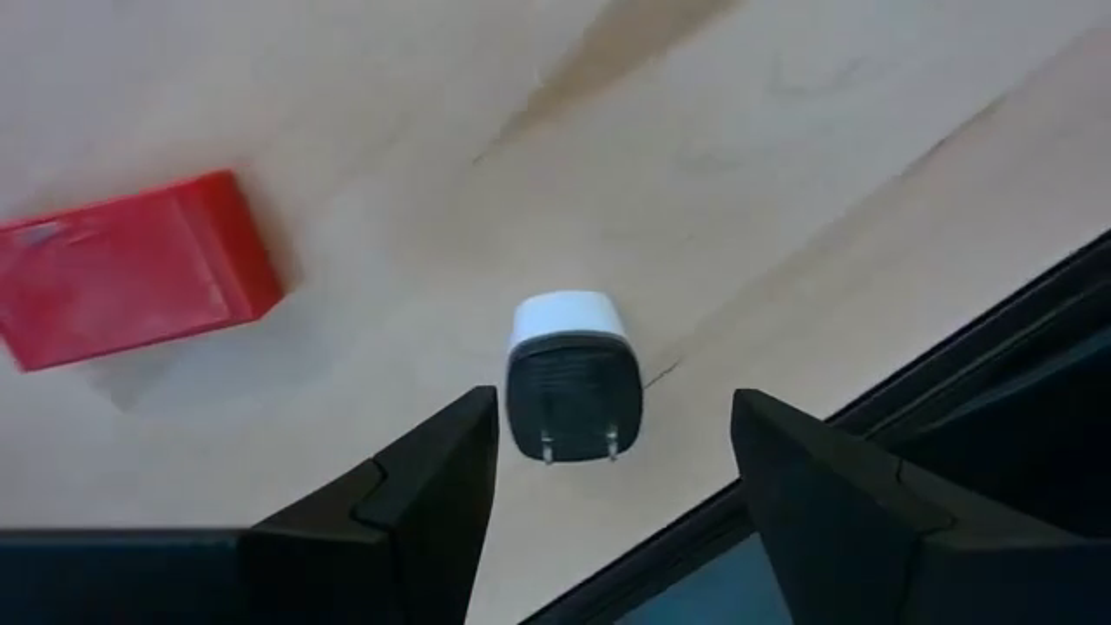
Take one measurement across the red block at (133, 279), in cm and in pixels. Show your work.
Real size ≈ 3.3 cm
Opposite edges: (114, 200), (150, 345)
Size in the image = √((150 - 114)² + (345 - 200)²) = 149 px
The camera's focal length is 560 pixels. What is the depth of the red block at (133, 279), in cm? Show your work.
Distance from the camera = focal length × real size / size in the image = 560 × 3.3 / 149 = 12.4 cm
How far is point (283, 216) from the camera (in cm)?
13.7
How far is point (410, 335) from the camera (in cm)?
15.0
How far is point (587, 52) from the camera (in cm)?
12.5
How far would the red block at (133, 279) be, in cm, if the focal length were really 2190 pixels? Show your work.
Distance from the camera = focal length × real size / size in the image = 2190 × 3.3 / 149 = 48.5 cm
